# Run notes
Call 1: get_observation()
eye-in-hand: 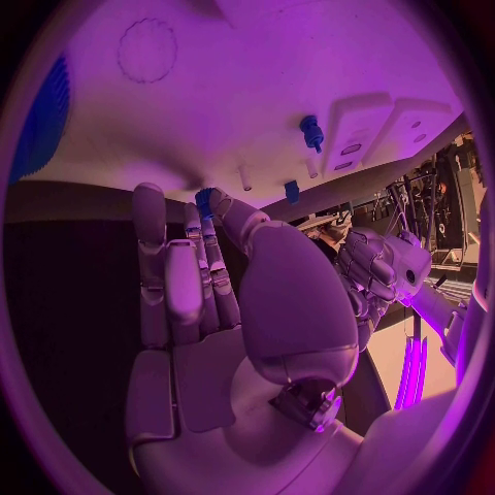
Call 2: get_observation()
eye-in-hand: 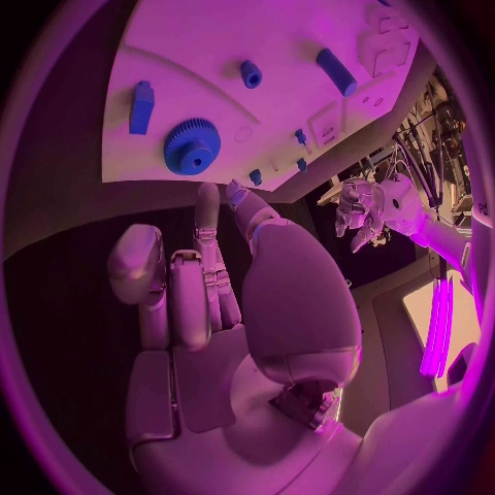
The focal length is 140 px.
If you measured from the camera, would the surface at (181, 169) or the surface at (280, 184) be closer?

I'd say the surface at (181, 169).

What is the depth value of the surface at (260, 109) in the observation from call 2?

I'd say 11.2 cm.

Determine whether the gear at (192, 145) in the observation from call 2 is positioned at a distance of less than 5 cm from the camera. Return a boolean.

False

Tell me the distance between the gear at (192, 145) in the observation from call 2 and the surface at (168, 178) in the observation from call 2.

It's about 6.5 cm.

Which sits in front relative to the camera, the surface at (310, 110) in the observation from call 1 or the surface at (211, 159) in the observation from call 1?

Closer: the surface at (310, 110) in the observation from call 1

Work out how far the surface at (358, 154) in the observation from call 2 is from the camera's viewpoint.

About 40.0 cm from the camera.

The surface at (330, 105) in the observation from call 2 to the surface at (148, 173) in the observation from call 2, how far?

Close to 24.5 cm.

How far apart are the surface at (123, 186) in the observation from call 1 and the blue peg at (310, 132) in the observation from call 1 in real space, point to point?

About 14.0 cm, straight-line.

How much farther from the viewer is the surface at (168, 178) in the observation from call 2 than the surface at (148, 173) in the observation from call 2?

About 2.8 cm further away.

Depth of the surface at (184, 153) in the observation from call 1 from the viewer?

It's about 8.0 cm away.

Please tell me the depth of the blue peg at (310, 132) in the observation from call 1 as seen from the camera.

Approximately 7.6 cm.

